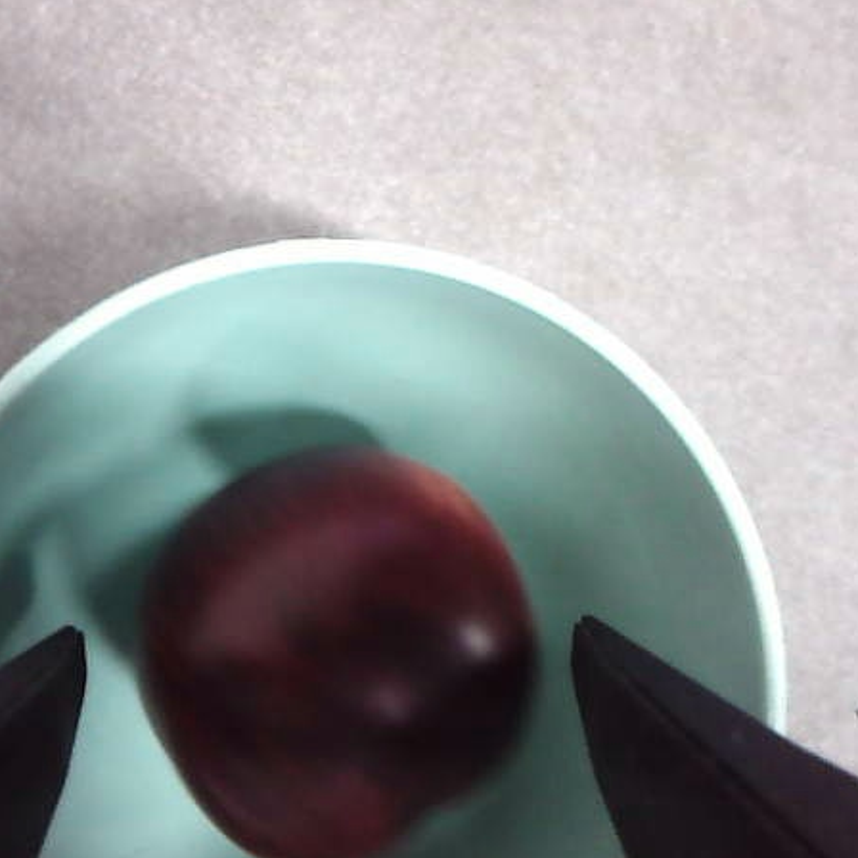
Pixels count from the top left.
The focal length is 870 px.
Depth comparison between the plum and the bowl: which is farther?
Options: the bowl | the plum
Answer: the bowl
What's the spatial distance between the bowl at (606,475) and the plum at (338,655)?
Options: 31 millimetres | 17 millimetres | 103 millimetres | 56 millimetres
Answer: 56 millimetres
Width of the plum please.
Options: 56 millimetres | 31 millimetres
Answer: 56 millimetres
